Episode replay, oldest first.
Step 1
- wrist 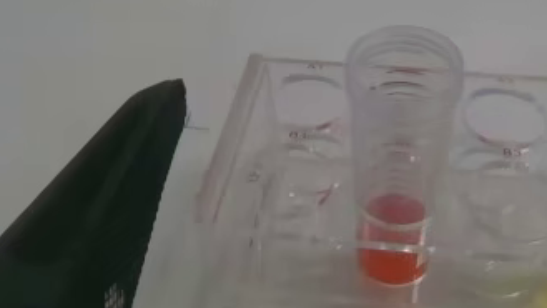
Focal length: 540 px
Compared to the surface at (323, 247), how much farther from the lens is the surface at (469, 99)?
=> approx. 50 mm
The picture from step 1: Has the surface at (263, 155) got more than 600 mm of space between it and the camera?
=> no
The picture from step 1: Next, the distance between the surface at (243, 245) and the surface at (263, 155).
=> approx. 52 mm
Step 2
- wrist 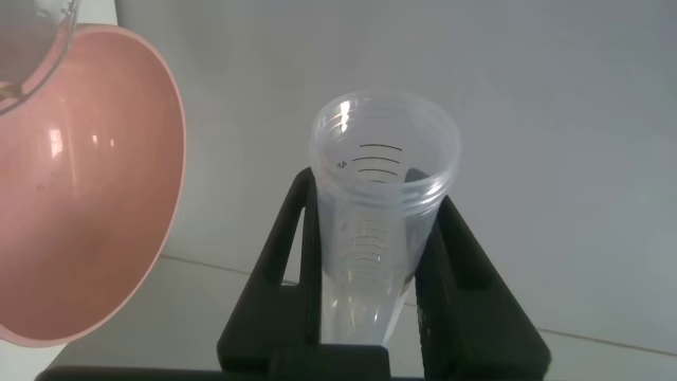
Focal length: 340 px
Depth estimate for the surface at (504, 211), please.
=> approx. 313 mm
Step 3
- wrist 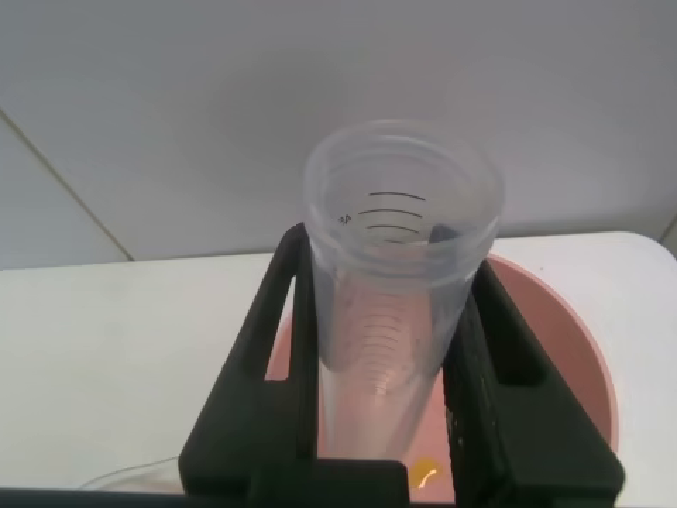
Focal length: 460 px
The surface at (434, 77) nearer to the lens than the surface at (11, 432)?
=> yes
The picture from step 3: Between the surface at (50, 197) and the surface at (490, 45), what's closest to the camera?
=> the surface at (490, 45)
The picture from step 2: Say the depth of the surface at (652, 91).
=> approx. 249 mm
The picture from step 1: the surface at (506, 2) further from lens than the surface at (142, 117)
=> yes
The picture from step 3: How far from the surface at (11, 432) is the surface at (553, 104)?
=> approx. 377 mm
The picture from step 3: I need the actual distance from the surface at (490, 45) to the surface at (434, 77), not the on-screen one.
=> approx. 28 mm
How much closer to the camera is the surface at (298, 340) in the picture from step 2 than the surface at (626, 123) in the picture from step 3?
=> 178 mm
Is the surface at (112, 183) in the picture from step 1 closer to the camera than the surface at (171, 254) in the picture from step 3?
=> yes
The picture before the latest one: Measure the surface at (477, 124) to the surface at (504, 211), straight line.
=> approx. 92 mm
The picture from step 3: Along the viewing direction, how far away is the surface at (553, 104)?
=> approx. 237 mm
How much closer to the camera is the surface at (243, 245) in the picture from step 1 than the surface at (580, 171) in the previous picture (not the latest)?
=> 41 mm
